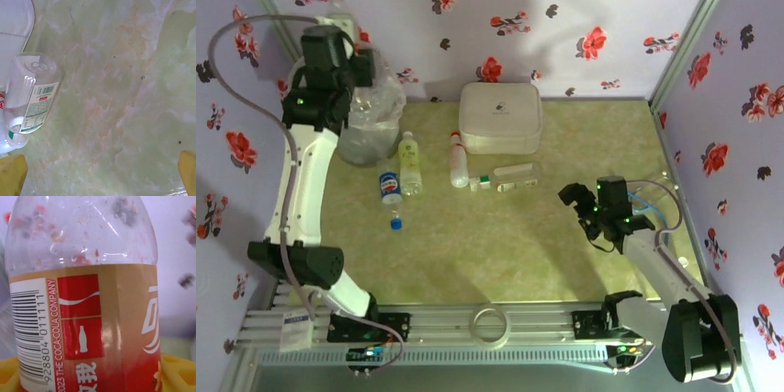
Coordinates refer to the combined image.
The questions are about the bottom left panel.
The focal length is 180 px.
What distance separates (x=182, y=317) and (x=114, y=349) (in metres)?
0.542

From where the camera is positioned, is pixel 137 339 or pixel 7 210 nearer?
pixel 137 339

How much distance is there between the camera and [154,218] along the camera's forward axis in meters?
0.350

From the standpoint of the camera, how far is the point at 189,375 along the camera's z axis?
7.2 centimetres

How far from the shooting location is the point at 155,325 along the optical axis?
0.067 metres

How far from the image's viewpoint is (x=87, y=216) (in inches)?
2.49

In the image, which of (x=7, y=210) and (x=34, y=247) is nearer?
(x=34, y=247)

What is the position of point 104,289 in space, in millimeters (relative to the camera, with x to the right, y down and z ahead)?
(2, -1, 57)

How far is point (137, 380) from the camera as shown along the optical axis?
0.061m

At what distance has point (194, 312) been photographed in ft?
1.695

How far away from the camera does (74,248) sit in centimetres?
6.0

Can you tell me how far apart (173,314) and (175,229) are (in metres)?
0.267

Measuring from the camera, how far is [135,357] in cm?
6.1

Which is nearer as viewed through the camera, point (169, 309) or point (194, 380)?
point (194, 380)

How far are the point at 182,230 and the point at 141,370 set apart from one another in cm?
36.9

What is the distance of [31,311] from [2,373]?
3.5cm

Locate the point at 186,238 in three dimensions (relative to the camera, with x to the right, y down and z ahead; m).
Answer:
(0.184, -0.116, 0.368)
